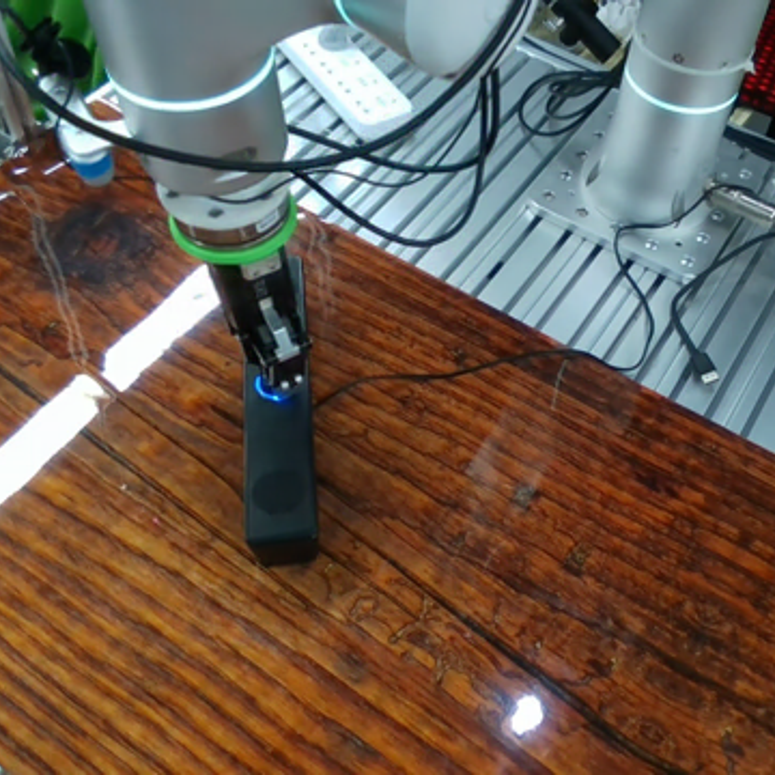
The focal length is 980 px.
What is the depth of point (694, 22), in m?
0.94
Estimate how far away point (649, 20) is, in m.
0.97
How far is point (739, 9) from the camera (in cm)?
92.2
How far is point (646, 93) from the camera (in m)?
1.02
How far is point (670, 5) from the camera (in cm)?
94.0
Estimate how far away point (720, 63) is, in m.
0.97
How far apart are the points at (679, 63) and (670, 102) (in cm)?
4.6
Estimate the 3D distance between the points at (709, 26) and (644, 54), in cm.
7.9
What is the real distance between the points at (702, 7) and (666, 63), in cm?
7.0
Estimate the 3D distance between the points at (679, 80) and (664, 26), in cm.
5.6
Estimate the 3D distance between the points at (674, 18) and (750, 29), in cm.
7.5
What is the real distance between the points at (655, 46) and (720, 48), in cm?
6.4
